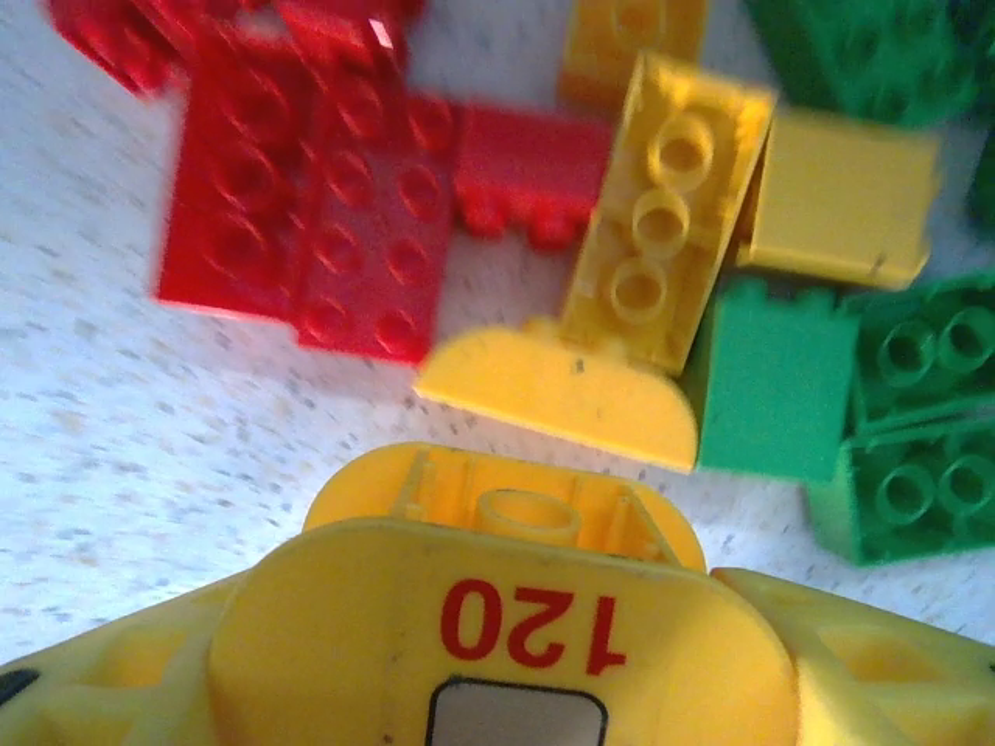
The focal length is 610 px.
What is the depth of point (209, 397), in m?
0.159
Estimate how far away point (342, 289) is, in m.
0.138
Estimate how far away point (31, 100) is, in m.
0.154
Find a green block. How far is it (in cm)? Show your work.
Pixel: (768, 373)
Opposite edges: (752, 473), (780, 300)
Size in pixels = √((780 − 752)² + (473 − 300)²) = 175 px
True size ≈ 3.9 cm
Distance from the camera = focal length × true size / size in pixels = 610 × 3.9 / 175 = 13.6 cm
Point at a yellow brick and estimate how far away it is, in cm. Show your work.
Pixel: (692, 131)
Opposite edges: (600, 194), (731, 235)
Size in pixels = √((731 − 600)² + (235 − 194)²) = 137 px
True size ≈ 3.1 cm
Distance from the camera = focal length × true size / size in pixels = 610 × 3.1 / 137 = 13.8 cm
